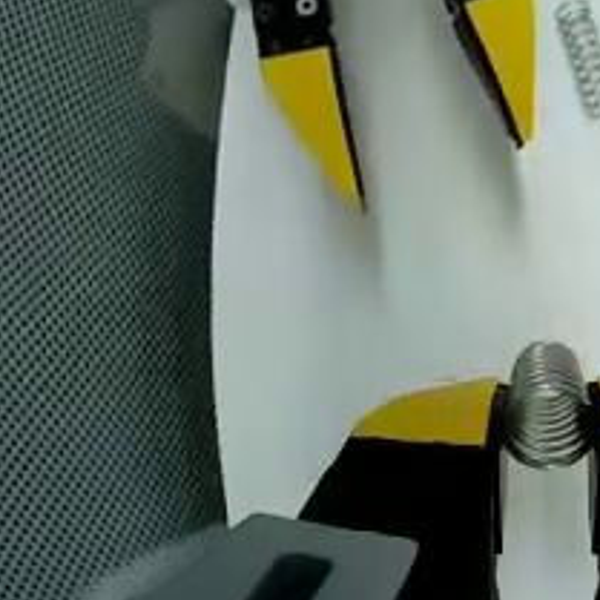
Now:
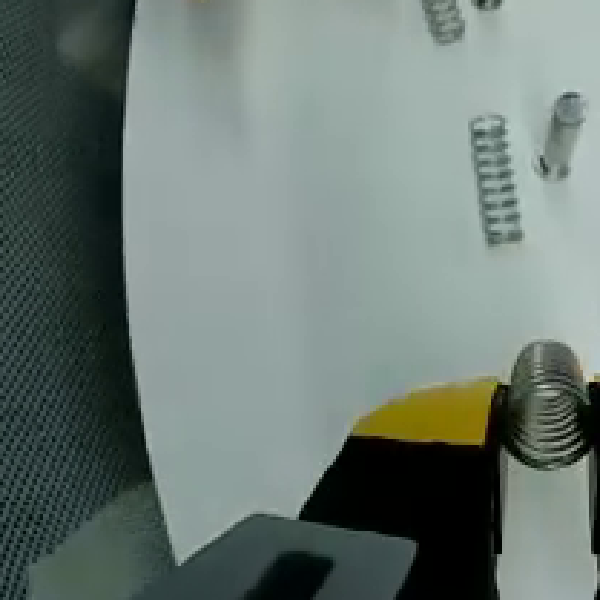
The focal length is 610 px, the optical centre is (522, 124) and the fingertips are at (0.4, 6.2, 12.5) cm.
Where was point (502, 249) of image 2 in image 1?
out of view
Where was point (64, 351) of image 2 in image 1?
[136, 383]
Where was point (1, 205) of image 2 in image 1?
[65, 229]
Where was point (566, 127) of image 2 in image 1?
out of view
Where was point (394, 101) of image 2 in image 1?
[541, 179]
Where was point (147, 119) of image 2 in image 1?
[245, 165]
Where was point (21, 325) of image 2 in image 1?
[88, 351]
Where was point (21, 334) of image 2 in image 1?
[87, 360]
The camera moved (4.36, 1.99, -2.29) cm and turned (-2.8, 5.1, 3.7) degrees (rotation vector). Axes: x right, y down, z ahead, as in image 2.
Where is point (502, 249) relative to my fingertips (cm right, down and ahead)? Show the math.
Same point in image 1: out of view, so can't triangulate
Depth by eye: about 24.2 cm
Right of the camera = (x - centre x) * depth / focal length = (502 - 522) * 24.2 / 610 = -0.8 cm
Down from the camera = (y - centre y) * depth / focal length = (249 - 124) * 24.2 / 610 = 5.0 cm
Offset = (right, down, depth) - fingertips = (-0.8, 5.0, 24.2) - (0.4, 6.2, 12.5) = (-1.2, -1.2, 11.7) cm
Is that point where the fingertips would close? no
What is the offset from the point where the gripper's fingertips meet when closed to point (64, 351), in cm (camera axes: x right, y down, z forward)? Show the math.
Same point in image 1: (136, 383)
Lens distortion: too large to triangulate
Depth by eye: about 20.6 cm
Right of the camera: about -21.0 cm
Down from the camera: about 10.4 cm
Offset = (right, down, depth) - fingertips = (-21.0, 10.4, 20.6) - (0.4, 6.2, 12.5) = (-21.4, 4.2, 8.1) cm
Is that point where the fingertips would close? no
